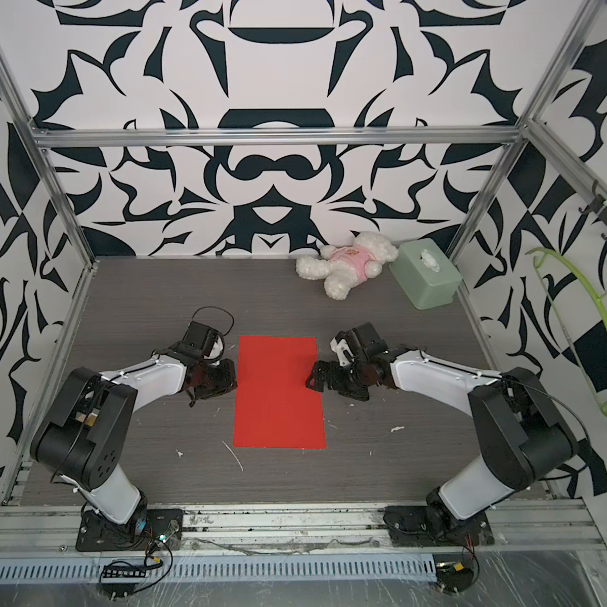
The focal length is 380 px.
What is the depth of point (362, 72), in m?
0.841
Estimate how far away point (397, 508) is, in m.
0.768
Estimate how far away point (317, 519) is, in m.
0.768
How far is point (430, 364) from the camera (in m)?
0.610
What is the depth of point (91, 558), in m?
0.718
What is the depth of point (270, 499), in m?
0.789
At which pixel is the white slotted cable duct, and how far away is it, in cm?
(225, 569), 71.7 cm
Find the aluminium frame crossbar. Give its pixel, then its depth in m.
(501, 135), 0.945 m
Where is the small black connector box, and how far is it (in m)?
(450, 574), 0.730 m
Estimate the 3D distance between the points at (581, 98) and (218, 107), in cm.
76.5
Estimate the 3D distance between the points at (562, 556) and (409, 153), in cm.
92.9
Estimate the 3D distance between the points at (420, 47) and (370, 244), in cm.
49.0
